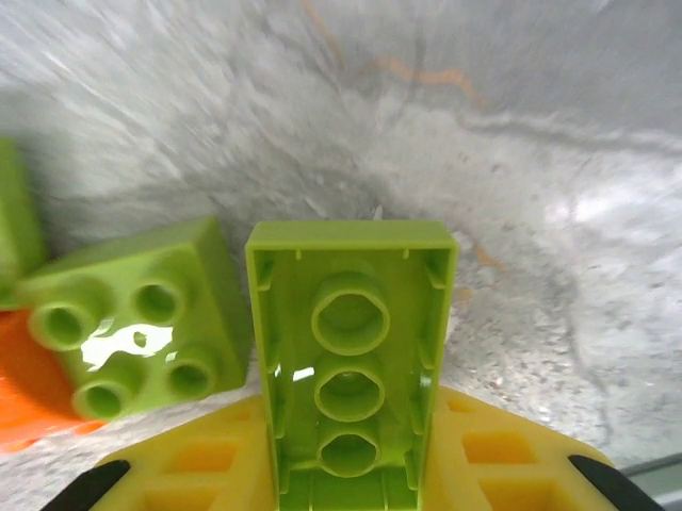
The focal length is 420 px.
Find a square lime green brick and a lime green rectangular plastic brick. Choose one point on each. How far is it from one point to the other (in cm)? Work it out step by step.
Square lime green brick: pixel (134, 319), depth ≈ 7.3 cm
Lime green rectangular plastic brick: pixel (350, 363), depth ≈ 7.7 cm
Difference across the image ≈ 3.9 cm
Depth difference = 7.7 - 7.3 = 0.4 cm
Total distance = sqrt(difference across the image^2 + depth difference^2) = sqrt(3.9^2 + 0.4^2) = 3.9 cm
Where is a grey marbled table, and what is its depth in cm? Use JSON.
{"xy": [532, 160], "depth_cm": 9.1}
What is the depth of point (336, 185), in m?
0.089
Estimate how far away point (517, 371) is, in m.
0.110
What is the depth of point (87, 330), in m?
0.071
